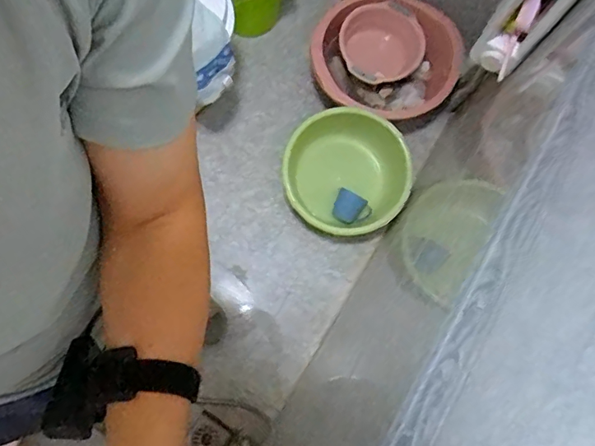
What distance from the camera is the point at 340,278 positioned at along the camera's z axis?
1.35 m

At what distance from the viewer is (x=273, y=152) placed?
1489mm

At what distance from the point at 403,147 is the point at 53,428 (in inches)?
49.42

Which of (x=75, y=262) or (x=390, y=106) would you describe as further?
(x=390, y=106)

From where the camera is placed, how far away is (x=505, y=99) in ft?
5.28

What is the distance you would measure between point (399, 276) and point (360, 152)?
416 mm

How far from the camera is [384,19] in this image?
5.571ft

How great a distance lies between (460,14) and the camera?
1750 mm

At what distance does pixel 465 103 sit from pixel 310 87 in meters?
0.60

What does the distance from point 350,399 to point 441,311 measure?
1.110 feet

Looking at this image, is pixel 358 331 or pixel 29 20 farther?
pixel 358 331

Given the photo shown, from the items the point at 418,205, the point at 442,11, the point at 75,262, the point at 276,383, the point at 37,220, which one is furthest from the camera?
the point at 442,11

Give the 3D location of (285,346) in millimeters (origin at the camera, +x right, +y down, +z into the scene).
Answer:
(-35, 340, 1283)

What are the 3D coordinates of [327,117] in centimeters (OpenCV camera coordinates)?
(9.5, -34.5, 152.6)

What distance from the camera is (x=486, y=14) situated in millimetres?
1657

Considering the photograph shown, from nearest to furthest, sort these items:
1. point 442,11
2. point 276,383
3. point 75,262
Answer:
point 75,262
point 276,383
point 442,11

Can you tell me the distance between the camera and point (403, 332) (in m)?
1.26

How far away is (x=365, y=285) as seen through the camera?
1337 millimetres

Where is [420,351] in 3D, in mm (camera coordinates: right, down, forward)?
(314, 332, 1219)

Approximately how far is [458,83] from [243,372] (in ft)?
4.28

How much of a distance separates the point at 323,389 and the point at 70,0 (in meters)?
1.17

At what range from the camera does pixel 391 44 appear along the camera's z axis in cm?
170.1

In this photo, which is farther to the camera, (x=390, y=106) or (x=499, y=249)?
(x=390, y=106)
